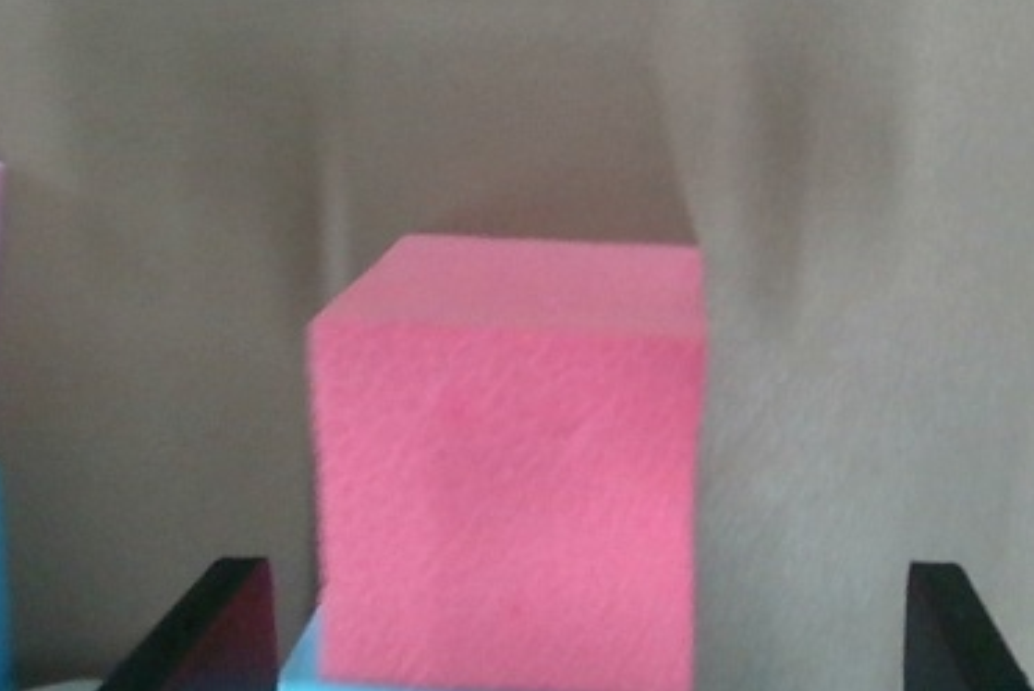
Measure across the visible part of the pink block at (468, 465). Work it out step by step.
True size ~ 5.2 cm
Edge pixels: (320, 459), (691, 475)
Apparent size = sqrt((691 - 320)**2 + (475 - 459)**2) = 371 px
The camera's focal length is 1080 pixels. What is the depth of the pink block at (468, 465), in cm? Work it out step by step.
Distance = focal length * true size / apparent size = 1080 * 5.2 / 371 = 15.1 cm
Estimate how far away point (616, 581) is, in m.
0.152
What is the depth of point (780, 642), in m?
0.229
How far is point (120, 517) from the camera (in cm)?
22.6
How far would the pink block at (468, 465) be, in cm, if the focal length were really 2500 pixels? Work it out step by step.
Distance = focal length * true size / apparent size = 2500 * 5.2 / 371 = 35.0 cm
